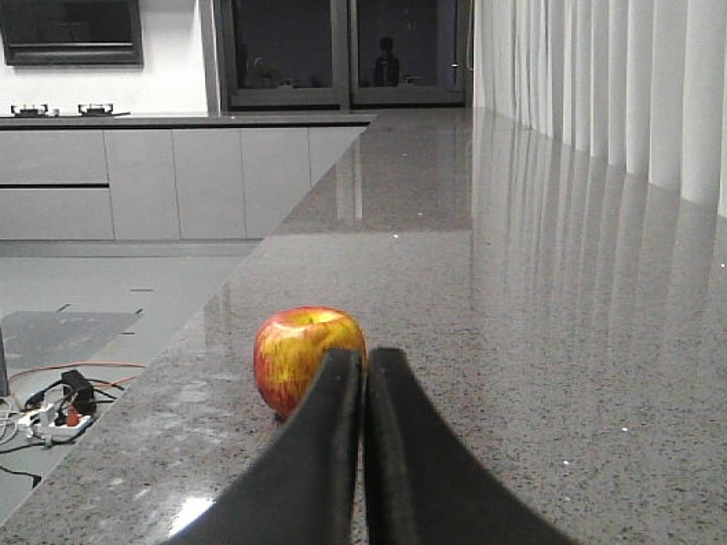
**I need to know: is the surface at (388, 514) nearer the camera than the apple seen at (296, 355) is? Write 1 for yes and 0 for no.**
1

